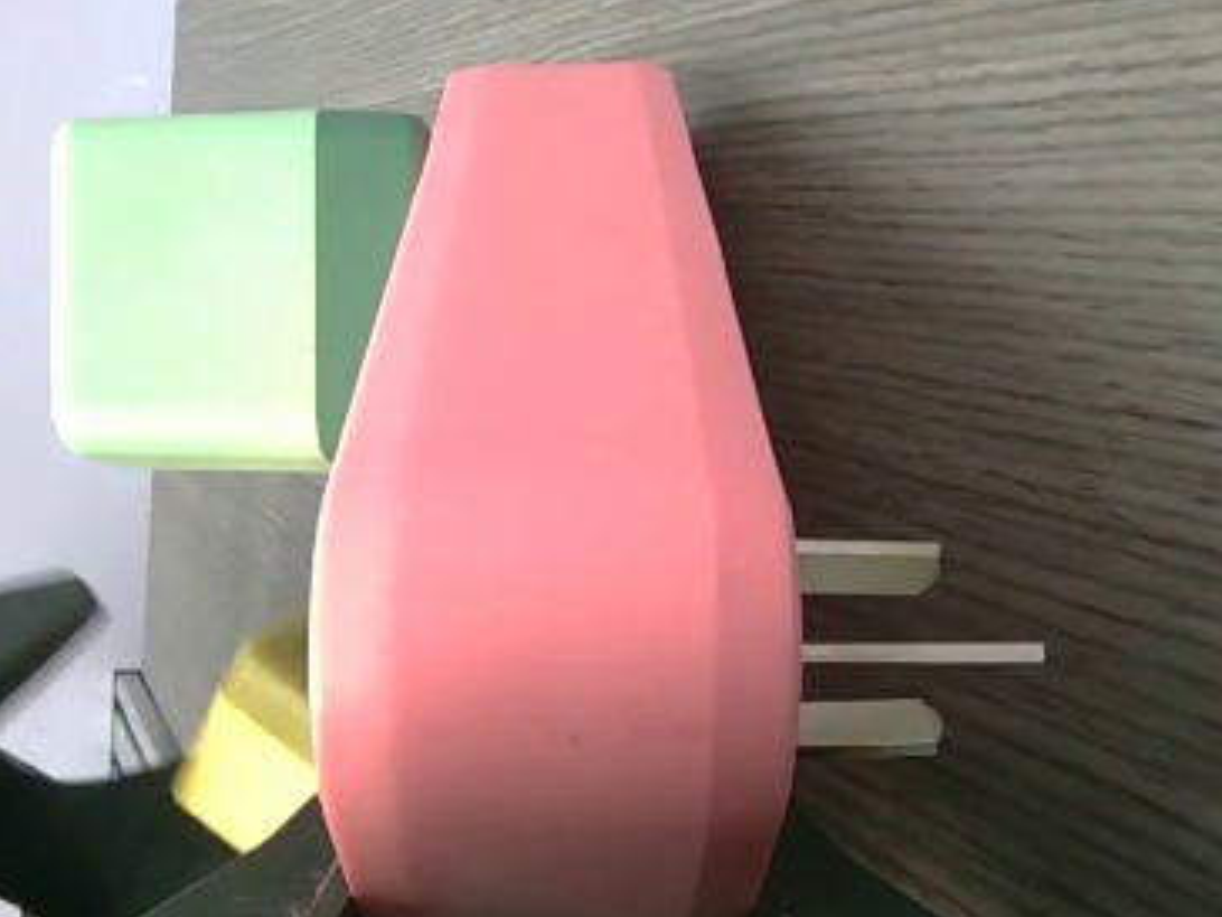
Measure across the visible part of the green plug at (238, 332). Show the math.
Real size ≈ 4.1 cm
Endpoints: (238, 115), (238, 468)
Size in the image = 468 - 115 = 353 px
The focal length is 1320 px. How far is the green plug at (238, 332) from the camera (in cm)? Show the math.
Distance = focal length * real size / size in the image = 1320 * 4.1 / 353 = 15.3 cm
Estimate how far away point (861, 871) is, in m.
0.106
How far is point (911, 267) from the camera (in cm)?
14.7
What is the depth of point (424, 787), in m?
0.086
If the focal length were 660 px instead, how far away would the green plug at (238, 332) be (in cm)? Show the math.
Distance = focal length * real size / size in the image = 660 * 4.1 / 353 = 7.7 cm
